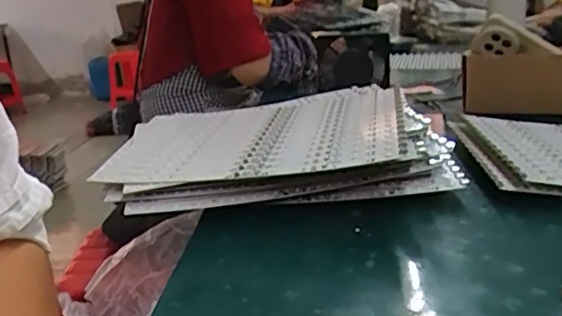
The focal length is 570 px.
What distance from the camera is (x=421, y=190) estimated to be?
52.4 centimetres

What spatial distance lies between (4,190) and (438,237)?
317mm

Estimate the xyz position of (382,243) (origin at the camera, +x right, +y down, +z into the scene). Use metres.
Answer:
(0.080, 0.068, 0.449)

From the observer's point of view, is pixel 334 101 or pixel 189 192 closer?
pixel 189 192

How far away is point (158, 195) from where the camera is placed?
0.51 meters

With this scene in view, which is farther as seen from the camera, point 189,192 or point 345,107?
point 345,107

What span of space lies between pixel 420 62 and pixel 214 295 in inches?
47.65

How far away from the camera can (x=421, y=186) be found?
523 mm

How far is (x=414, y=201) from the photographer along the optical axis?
1.671 feet

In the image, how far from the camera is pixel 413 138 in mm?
522

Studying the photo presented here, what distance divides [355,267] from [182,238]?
0.37 meters

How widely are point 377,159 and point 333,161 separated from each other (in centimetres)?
4.0

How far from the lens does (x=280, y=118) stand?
0.68 meters

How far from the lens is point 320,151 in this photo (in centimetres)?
51.9

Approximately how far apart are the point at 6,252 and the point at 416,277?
0.26 m

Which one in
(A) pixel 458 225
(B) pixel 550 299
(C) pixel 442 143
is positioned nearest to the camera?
(B) pixel 550 299

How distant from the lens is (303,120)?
652mm

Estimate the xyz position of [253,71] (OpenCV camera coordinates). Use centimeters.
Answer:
(-5.7, -18.1, 118.6)

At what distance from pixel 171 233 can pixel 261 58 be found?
0.51 metres

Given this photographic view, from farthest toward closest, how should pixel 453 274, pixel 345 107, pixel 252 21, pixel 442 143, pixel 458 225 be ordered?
1. pixel 252 21
2. pixel 345 107
3. pixel 442 143
4. pixel 458 225
5. pixel 453 274

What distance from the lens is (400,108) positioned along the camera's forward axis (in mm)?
606

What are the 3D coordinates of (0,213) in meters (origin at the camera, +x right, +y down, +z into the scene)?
(-0.127, 0.025, 0.256)

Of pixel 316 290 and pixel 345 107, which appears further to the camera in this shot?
pixel 345 107
